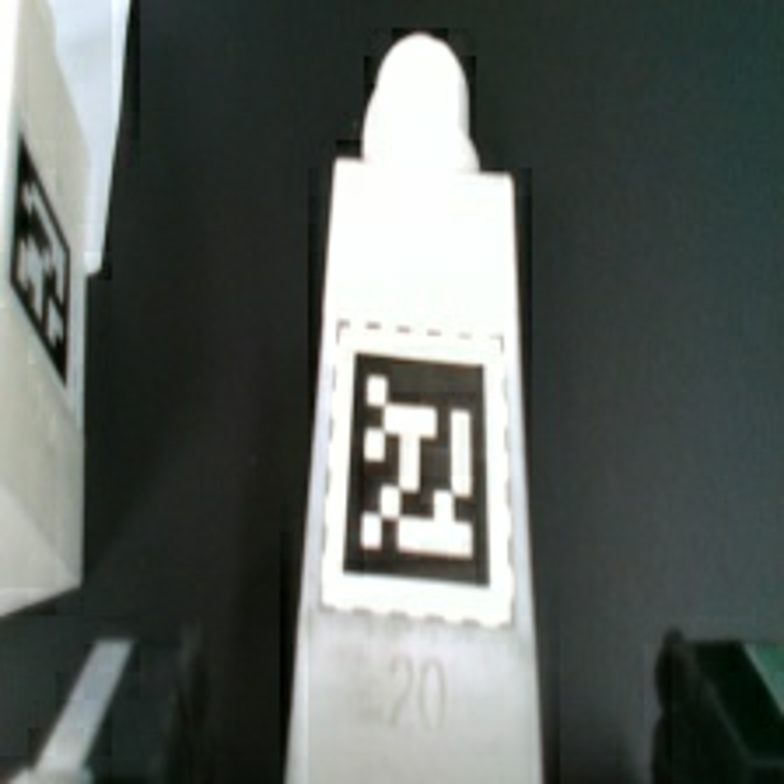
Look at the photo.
The black-and-white square marker at (418, 509) measures 2.4 cm across.
